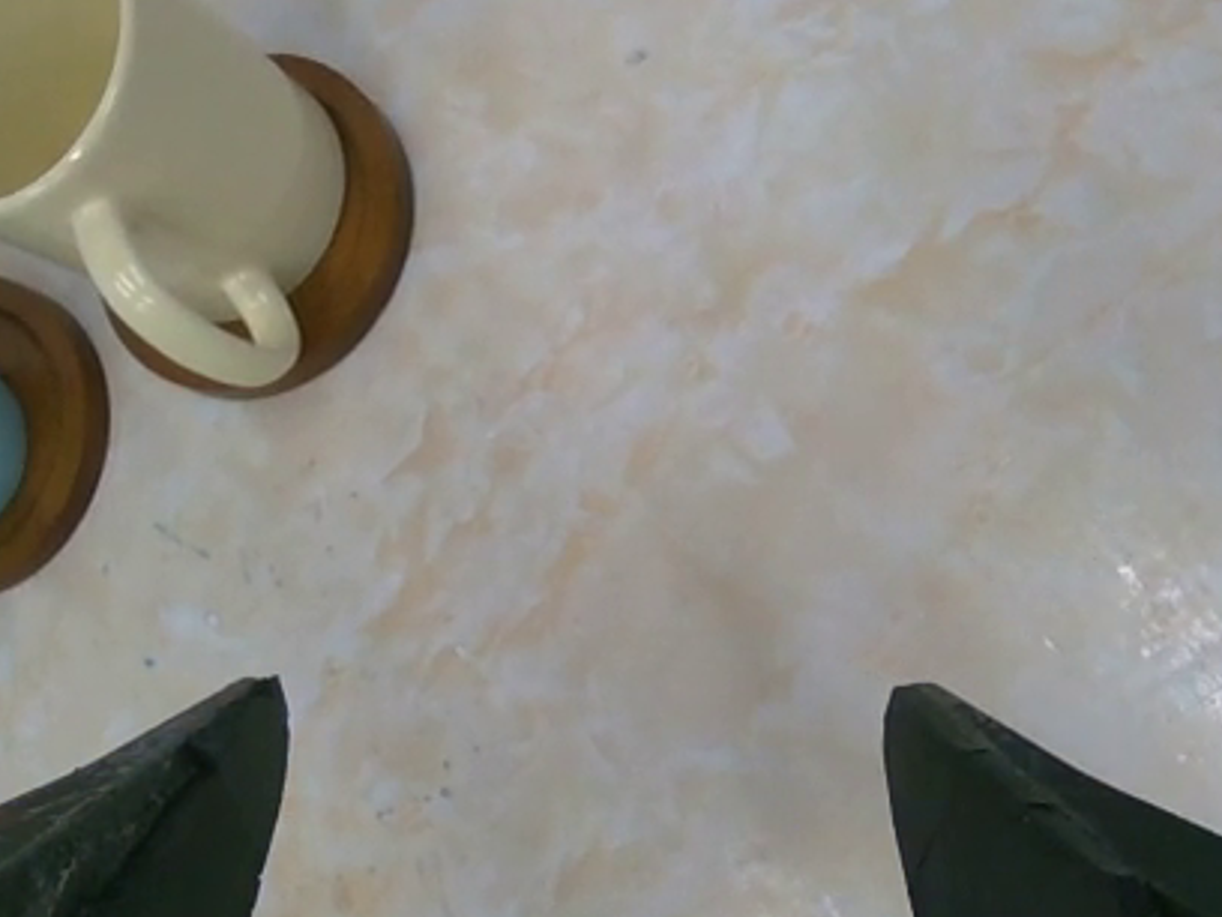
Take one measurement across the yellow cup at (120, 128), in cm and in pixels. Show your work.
Physical size ≈ 7.3 cm
Edges: (43, 254), (200, 2)
Apparent size = √((200 - 43)² + (254 - 2)²) = 297 px
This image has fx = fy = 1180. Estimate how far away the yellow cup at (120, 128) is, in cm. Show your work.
Depth = focal length × physical size / apparent size = 1180 × 7.3 / 297 = 29.0 cm
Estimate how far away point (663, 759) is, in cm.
31.1
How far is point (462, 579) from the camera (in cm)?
33.6
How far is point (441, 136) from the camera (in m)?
0.357
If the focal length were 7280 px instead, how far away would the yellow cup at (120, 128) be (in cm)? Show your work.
Depth = focal length × physical size / apparent size = 7280 × 7.3 / 297 = 178.9 cm
